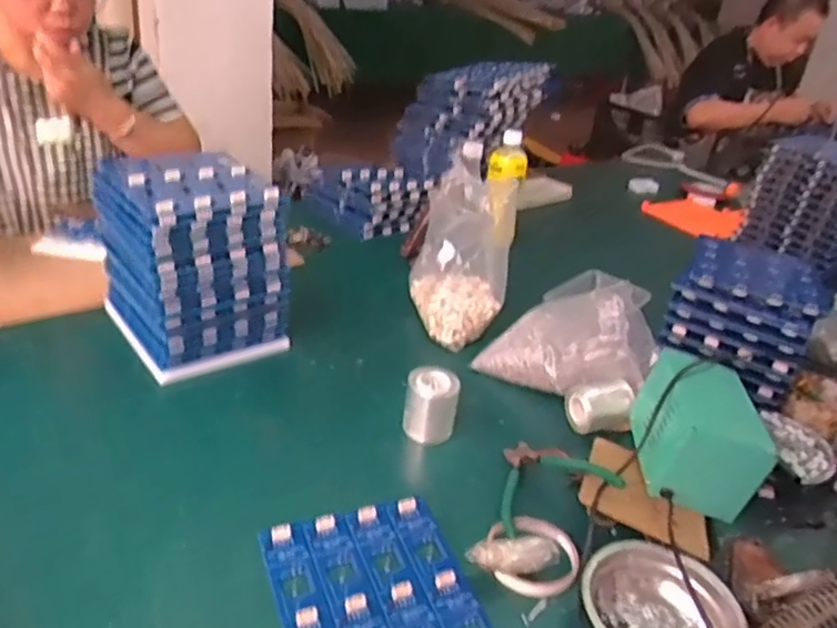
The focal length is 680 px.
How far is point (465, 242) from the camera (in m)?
0.935
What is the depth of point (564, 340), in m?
0.838
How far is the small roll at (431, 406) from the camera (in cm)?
79.1
